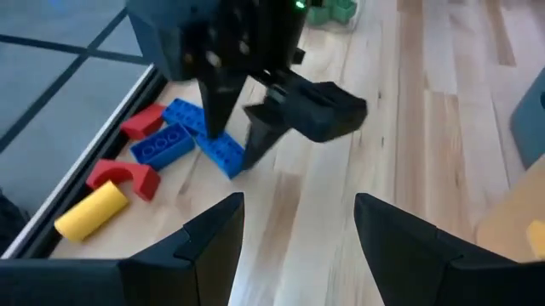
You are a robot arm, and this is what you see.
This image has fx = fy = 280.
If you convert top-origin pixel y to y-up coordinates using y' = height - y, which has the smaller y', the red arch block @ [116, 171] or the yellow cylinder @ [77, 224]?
The yellow cylinder.

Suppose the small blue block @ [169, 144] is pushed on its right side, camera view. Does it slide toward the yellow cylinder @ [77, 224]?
Yes.

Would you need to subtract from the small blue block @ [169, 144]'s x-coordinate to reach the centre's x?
No.

